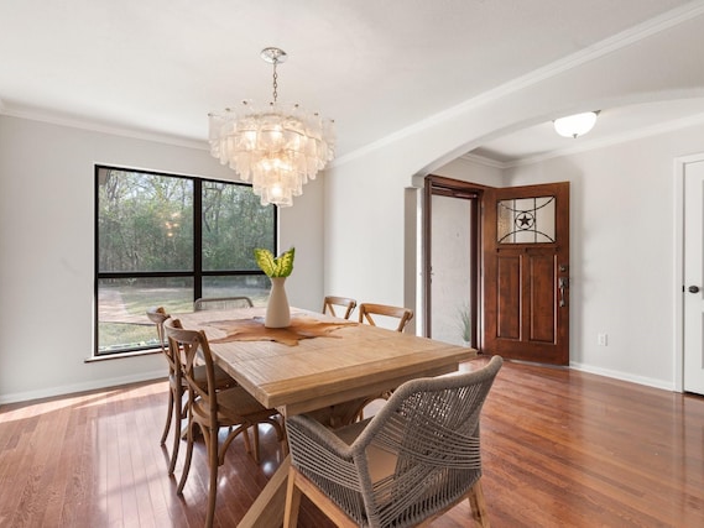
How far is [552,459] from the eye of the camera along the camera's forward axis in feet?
6.95

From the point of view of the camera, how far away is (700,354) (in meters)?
3.06

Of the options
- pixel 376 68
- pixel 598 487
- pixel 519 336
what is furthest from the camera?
pixel 519 336

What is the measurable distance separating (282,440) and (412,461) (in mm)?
1161

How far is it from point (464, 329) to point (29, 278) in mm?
4549

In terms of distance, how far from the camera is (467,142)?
2848 mm

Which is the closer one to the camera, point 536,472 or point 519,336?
point 536,472

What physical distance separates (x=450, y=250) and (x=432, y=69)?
3.00 m

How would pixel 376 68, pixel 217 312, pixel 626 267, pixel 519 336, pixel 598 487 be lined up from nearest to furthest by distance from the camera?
pixel 598 487 → pixel 376 68 → pixel 217 312 → pixel 626 267 → pixel 519 336

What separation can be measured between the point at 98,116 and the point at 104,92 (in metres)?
0.59

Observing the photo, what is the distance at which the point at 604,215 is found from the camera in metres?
3.69

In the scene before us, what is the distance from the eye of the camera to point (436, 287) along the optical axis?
5.04 meters

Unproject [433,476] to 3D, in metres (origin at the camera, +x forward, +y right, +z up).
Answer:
(1.12, 0.25, -0.64)

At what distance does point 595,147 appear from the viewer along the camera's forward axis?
375 cm

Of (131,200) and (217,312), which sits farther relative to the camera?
(131,200)

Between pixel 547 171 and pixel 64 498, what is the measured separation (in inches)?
189

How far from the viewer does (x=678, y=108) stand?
2.92 m

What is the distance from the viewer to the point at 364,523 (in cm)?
105

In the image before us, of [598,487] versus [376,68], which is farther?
[376,68]

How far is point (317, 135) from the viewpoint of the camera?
2170 millimetres

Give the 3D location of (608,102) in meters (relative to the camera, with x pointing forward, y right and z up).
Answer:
(2.05, 1.43, 0.91)

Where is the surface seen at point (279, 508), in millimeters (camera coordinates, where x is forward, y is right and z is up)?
(1604, -309, -1042)

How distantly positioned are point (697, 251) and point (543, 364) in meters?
1.74
